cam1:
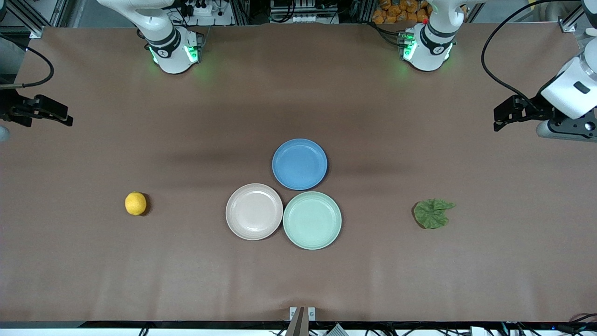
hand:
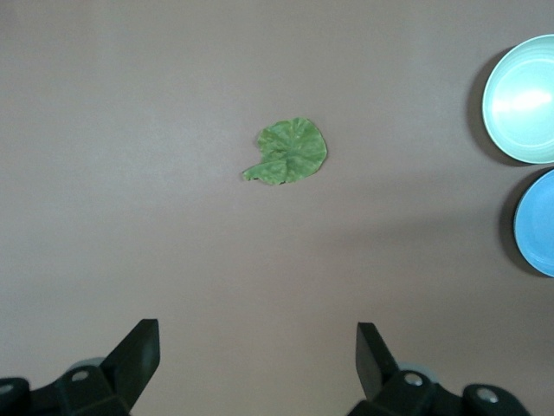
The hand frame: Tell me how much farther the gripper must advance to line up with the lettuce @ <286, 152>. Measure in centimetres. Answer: 41.8cm
